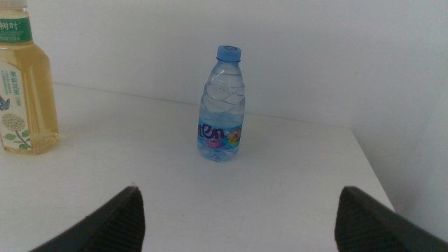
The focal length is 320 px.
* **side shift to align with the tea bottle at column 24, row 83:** Left 0.248m
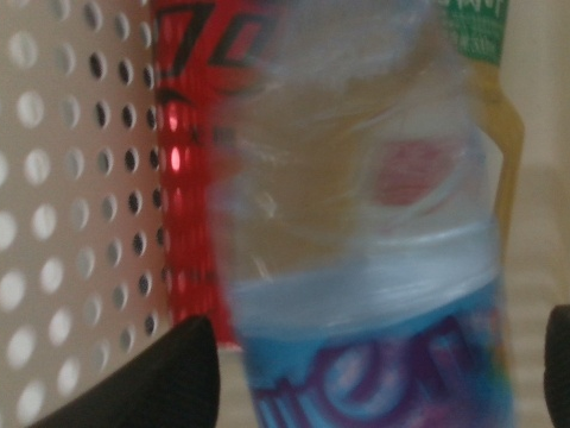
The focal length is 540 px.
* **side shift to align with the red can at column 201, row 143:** Left 0.068m
